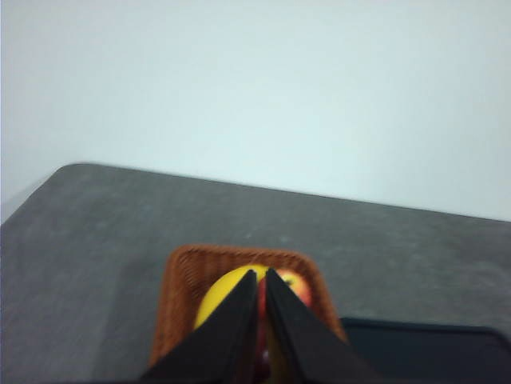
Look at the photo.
the wicker basket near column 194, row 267 L/R of the fingertips ... left
depth at the yellow fruit ... 40.3 cm
the yellow fruit offset from gripper (L/R) ... 5.6 cm to the left
required vertical gripper shift to the yellow fruit, wrist frame ... 18.2 cm down
TCP to the wicker basket along tool axis ... 29.2 cm
